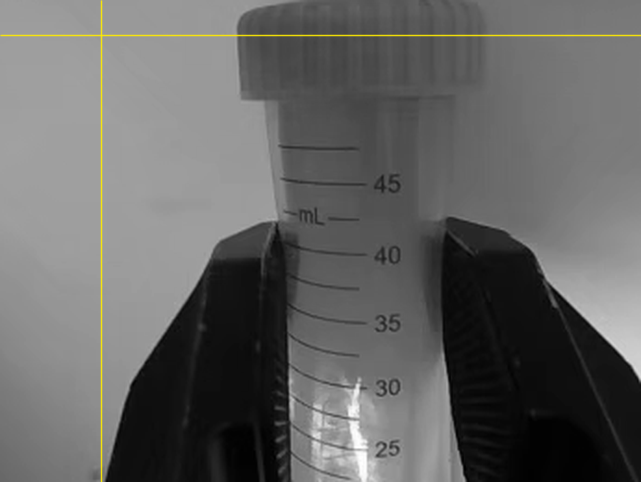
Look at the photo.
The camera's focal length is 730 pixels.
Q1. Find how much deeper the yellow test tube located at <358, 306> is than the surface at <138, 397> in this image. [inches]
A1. 1.1 inches

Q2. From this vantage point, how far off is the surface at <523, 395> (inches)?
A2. 2.7 inches

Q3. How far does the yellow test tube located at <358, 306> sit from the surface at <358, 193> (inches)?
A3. 0.6 inches

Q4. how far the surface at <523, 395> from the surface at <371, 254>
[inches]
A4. 1.2 inches

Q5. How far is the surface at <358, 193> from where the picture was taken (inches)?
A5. 3.6 inches

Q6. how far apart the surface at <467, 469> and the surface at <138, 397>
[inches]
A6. 1.6 inches

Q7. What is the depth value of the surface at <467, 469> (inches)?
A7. 3.5 inches

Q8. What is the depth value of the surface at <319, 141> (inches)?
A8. 3.6 inches

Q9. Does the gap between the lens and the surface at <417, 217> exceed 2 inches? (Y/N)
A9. Y

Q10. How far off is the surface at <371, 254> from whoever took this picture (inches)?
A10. 3.7 inches

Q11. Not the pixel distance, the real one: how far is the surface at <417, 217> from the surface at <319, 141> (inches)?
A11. 0.6 inches

